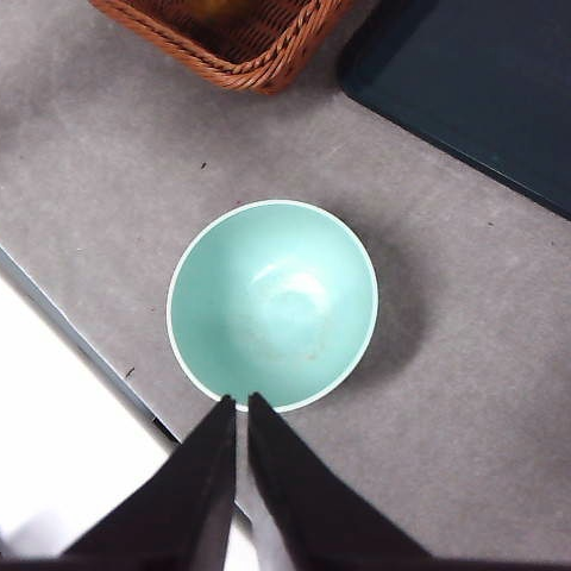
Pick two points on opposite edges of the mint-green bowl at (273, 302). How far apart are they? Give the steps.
Actual size ≈ 11.8 cm
Opposite edges: (168, 302), (376, 308)
Apparent size = √((376 − 168)² + (308 − 302)²) = 208 px
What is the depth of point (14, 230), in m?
0.438
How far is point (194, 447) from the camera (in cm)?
9.5
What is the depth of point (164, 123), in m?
0.419
